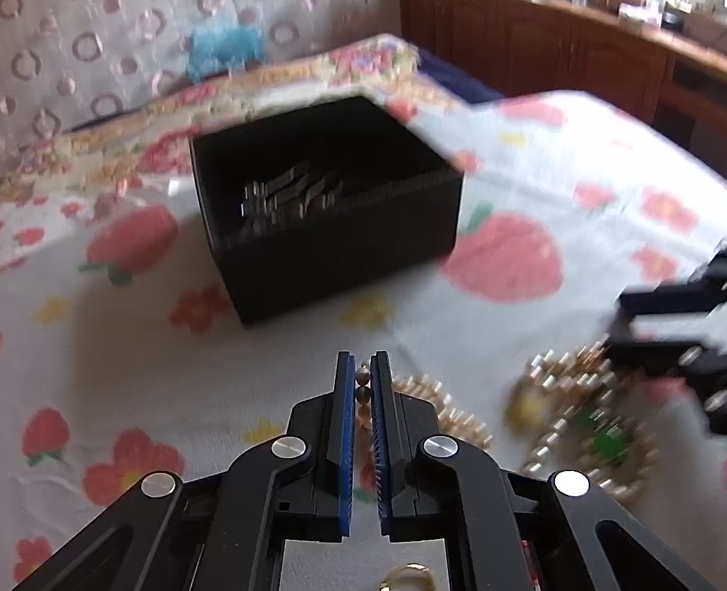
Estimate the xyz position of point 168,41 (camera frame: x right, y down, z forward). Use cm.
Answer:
(-92.3, -116.7, 154.2)

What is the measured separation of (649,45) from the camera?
0.886 meters

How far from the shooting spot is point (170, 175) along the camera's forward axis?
85.3 centimetres

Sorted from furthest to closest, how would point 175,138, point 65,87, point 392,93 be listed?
point 65,87 → point 392,93 → point 175,138

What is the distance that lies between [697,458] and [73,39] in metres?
2.216

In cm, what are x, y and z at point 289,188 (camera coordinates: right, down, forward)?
(-4.9, -7.0, 27.0)

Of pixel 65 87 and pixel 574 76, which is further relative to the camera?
pixel 65 87

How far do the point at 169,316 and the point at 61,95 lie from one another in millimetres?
2005

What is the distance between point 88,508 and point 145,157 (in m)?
1.016

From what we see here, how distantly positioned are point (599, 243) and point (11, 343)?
398mm

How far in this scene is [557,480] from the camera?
7.0 centimetres

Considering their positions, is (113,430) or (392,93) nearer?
(113,430)

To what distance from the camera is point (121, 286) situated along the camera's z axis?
0.787 feet

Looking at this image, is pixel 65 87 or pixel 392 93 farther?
pixel 65 87

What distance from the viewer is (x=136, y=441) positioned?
17.0 cm

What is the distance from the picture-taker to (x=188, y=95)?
1.160 metres

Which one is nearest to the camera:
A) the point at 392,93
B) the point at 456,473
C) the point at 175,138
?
the point at 456,473

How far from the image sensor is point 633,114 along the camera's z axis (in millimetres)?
1081

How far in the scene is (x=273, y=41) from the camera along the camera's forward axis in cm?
176.2

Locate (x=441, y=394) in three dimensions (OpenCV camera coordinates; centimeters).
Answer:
(3.5, 4.5, 18.3)

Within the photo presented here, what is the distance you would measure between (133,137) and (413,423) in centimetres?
126.4

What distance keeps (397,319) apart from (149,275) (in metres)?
0.160

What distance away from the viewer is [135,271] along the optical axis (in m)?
0.248
